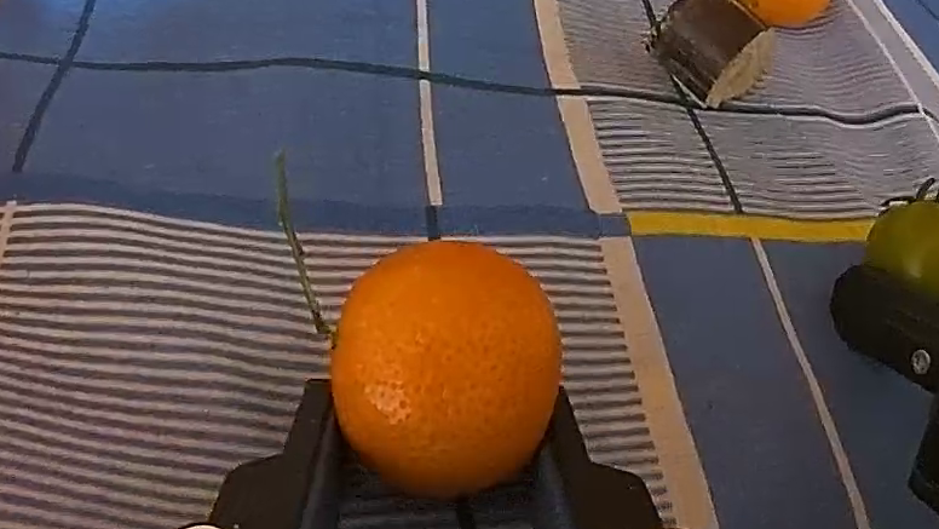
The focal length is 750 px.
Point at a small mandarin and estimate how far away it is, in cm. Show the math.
Pixel: (448, 335)
Edge pixels: (445, 240), (445, 496)
Size in pixels = 496 − 240 = 256 px
Real size ≈ 3.8 cm
Distance from the camera = focal length × real size ÷ size in pixels = 750 × 3.8 ÷ 256 = 11.1 cm
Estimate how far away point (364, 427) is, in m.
0.102
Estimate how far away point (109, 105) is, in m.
0.169
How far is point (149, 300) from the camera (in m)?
0.135
